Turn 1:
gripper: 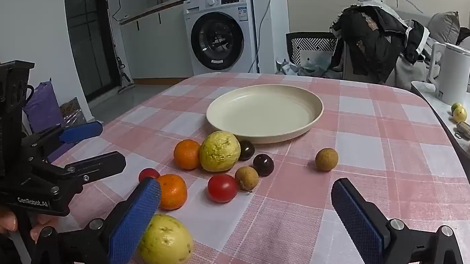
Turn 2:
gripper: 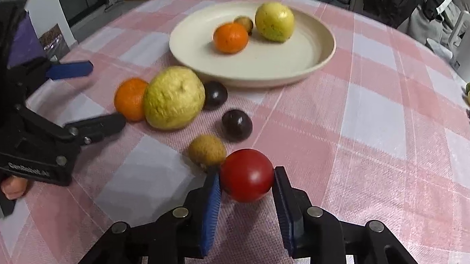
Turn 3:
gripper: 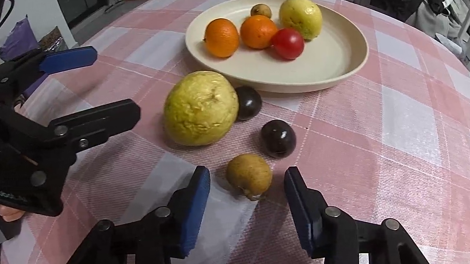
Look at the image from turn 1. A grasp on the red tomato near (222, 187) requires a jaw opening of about 3.2 centimetres.
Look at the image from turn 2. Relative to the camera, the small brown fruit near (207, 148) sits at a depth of 13.0 centimetres.
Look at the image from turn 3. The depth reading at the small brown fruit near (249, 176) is 10.8 centimetres.
